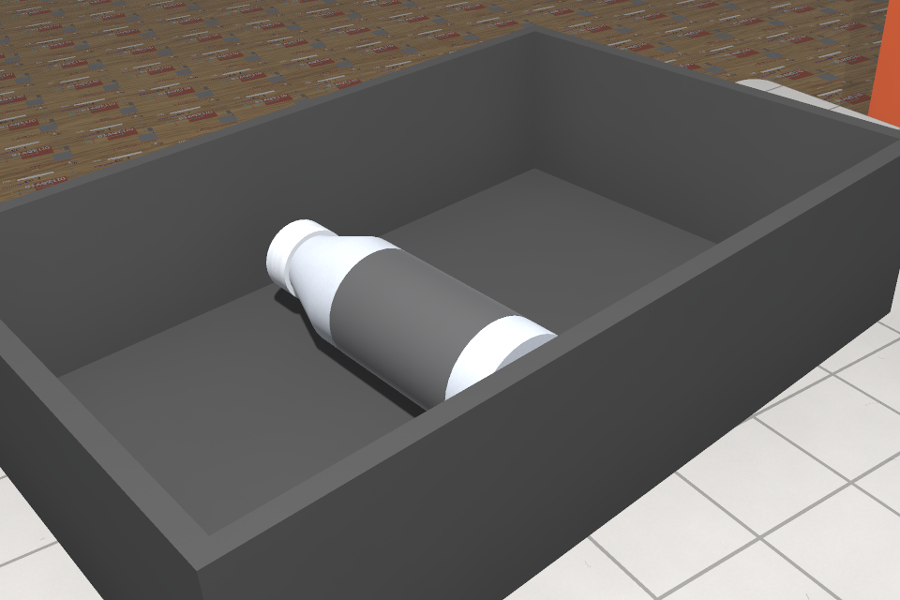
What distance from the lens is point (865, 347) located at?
39.4 cm

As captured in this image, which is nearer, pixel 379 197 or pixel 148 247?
pixel 148 247

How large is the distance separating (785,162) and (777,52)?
2.54 meters

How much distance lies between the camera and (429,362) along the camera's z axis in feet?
1.10

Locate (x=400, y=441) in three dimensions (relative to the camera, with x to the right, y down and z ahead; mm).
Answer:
(-12, 33, 243)

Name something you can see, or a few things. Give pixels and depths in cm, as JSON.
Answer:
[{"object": "bottle", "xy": [398, 312], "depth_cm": 35.0}]

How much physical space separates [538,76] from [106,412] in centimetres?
26.0

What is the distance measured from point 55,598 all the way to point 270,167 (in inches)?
7.47

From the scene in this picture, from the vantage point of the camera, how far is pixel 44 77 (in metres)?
2.83

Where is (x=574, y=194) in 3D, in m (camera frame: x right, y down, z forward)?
(0.061, -0.052, 0.507)

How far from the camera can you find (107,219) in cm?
38.3

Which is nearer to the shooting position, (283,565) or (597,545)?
(283,565)

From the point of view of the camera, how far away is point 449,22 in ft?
10.15

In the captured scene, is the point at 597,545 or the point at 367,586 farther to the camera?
the point at 597,545

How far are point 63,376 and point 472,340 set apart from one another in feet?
0.55

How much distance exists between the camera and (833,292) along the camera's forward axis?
0.37 metres

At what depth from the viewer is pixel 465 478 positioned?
0.26 metres

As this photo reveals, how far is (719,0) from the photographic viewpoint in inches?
124.91
